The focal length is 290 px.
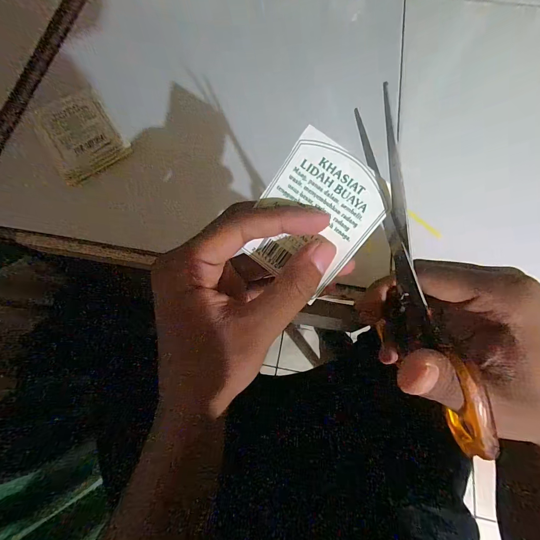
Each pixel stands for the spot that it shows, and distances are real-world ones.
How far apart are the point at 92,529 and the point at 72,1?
29.79 inches

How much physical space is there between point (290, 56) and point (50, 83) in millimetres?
366

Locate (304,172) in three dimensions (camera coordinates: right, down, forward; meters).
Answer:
(0.017, -0.048, 0.144)

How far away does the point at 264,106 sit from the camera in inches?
20.67

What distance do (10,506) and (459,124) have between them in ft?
2.75

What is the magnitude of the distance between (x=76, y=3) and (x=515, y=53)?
581mm

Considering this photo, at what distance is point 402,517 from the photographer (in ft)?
1.10

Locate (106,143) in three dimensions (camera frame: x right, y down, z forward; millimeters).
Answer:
(-159, -123, 283)

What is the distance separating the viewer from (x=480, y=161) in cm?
48.4

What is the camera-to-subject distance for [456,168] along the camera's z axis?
509mm

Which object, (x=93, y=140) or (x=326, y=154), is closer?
(x=326, y=154)

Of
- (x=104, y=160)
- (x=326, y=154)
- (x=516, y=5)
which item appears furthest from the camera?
(x=516, y=5)

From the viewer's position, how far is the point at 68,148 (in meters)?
0.28

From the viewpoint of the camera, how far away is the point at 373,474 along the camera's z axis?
359 millimetres

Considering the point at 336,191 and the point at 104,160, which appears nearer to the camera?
the point at 336,191

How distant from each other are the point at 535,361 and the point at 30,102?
18.16 inches

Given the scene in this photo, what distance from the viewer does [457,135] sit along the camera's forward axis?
19.30 inches

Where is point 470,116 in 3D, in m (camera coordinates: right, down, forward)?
(0.323, -0.248, 0.469)

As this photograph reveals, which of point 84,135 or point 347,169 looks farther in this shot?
point 84,135

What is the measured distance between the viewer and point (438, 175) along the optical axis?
530 millimetres

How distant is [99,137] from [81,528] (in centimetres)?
57.1

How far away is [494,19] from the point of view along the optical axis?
1.300ft

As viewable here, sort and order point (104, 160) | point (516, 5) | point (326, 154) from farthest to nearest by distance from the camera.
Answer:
point (516, 5)
point (104, 160)
point (326, 154)
